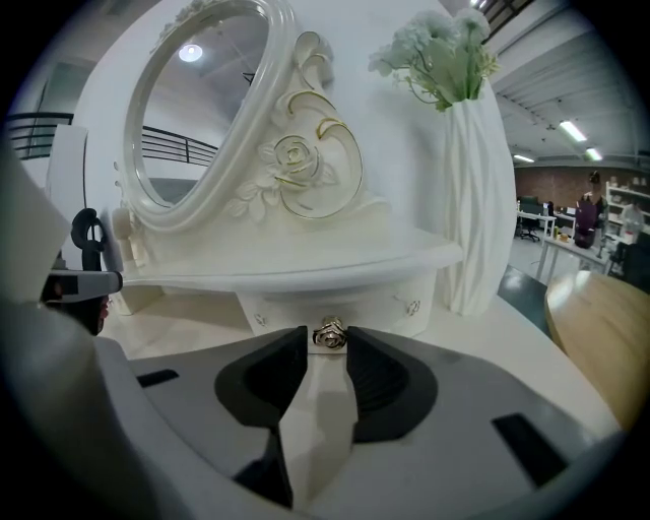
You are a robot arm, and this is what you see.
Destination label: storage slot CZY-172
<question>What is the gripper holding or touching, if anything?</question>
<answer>A small metallic rose-shaped knob, it seems</answer>
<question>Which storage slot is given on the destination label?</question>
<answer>The label gives storage slot CZY-172.</answer>
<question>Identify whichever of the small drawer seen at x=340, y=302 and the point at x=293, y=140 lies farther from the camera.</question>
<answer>point at x=293, y=140</answer>
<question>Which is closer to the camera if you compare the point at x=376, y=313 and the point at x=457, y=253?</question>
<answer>point at x=457, y=253</answer>
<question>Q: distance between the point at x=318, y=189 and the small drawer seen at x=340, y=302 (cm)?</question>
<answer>14.4</answer>
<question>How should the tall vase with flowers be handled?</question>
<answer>Keep it upright and hold it steady around its body so that it doesn't tip over.</answer>
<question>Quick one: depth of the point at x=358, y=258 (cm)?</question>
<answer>9.7</answer>
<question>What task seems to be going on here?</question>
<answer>The gripper seems to be opening or closing a small drawer on a white vanity.</answer>
